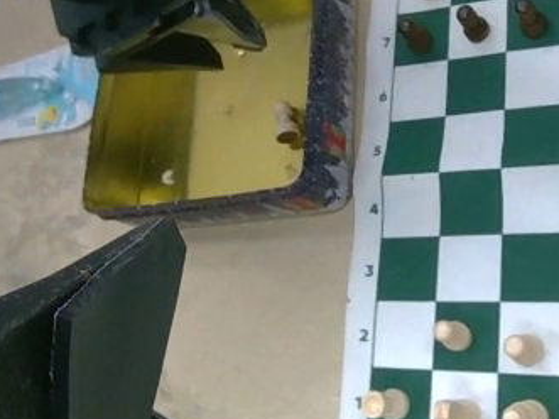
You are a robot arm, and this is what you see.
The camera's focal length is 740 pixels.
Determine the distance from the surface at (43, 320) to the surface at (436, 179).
34.3 cm
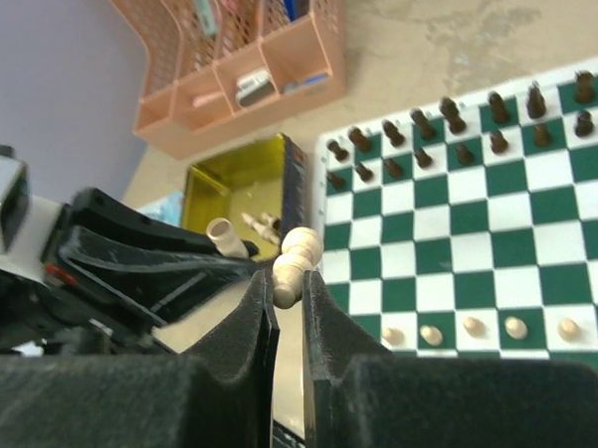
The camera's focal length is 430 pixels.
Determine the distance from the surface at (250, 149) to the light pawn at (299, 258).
44.3 cm
